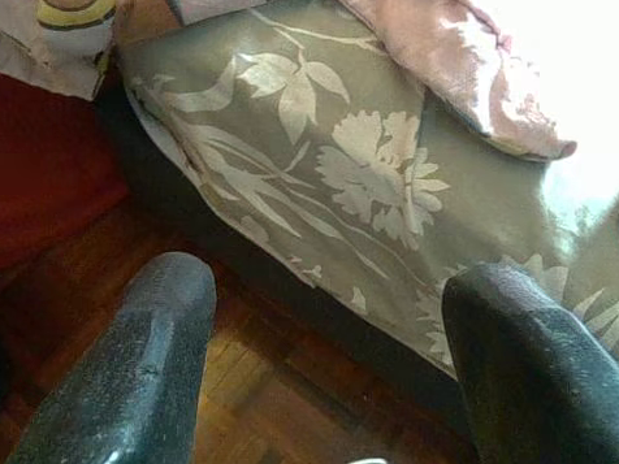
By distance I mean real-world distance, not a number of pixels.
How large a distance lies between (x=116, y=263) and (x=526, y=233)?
0.61m

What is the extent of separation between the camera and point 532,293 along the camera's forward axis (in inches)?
3.21

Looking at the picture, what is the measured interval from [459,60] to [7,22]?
0.34m

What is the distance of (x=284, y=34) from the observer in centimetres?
37.5

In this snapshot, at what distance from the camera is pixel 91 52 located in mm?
399

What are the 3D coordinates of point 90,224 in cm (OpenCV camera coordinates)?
(-33.5, -1.2, 78.8)

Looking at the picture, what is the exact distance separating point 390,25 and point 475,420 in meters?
0.31

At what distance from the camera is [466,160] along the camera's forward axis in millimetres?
343

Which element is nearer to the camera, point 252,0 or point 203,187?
point 252,0

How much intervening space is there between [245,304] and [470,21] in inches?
19.73

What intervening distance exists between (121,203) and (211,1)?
1.650 ft

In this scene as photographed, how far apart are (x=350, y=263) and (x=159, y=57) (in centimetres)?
22.8

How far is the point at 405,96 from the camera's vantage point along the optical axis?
35.1 cm

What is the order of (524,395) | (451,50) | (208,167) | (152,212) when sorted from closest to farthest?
(524,395), (451,50), (208,167), (152,212)

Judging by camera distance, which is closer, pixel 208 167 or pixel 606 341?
pixel 606 341

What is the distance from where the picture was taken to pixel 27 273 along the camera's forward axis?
76.2 centimetres

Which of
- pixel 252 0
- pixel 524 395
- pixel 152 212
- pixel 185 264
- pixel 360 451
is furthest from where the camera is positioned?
pixel 152 212

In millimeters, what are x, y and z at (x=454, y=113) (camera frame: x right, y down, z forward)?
(90, -74, 336)

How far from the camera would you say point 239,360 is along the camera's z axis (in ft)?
2.26

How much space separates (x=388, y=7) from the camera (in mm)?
350

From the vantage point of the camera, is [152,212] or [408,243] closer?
[408,243]

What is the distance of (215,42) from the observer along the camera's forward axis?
15.18 inches

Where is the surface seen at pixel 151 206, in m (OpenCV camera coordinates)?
(-0.234, -0.038, 0.767)
